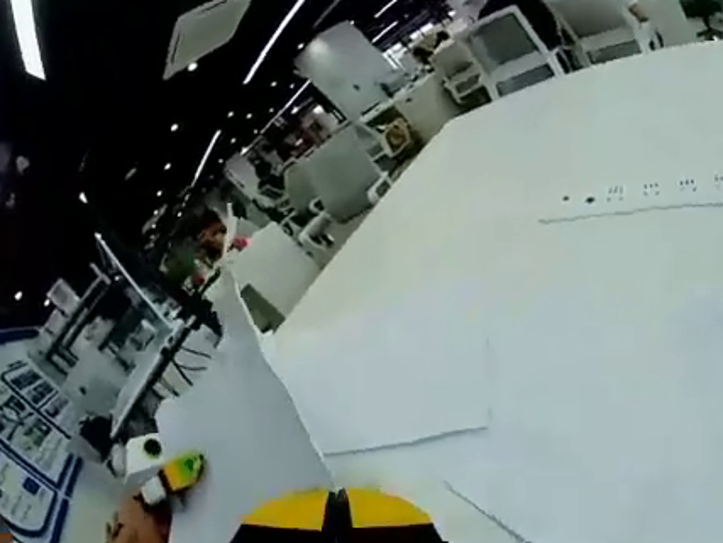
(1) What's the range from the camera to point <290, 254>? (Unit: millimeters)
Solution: Around 2139 millimeters.
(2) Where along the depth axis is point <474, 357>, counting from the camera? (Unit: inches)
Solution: Around 10.8 inches.
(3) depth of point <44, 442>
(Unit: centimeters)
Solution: Around 176.9 centimeters.
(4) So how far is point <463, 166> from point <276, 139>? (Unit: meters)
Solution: Around 4.663 meters.
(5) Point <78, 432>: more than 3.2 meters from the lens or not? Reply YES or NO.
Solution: NO.
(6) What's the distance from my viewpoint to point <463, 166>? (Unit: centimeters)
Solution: Around 62.6 centimeters.
